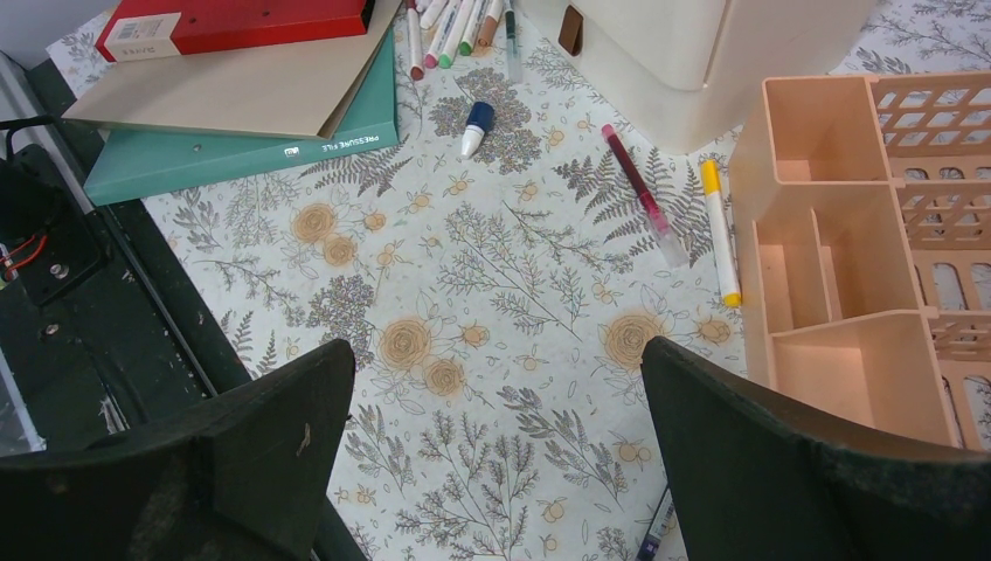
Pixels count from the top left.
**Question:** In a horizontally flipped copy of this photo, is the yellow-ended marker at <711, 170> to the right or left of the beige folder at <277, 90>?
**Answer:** left

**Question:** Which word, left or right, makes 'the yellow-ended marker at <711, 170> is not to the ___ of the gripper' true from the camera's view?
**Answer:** left

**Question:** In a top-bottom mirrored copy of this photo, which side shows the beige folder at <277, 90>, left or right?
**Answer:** left

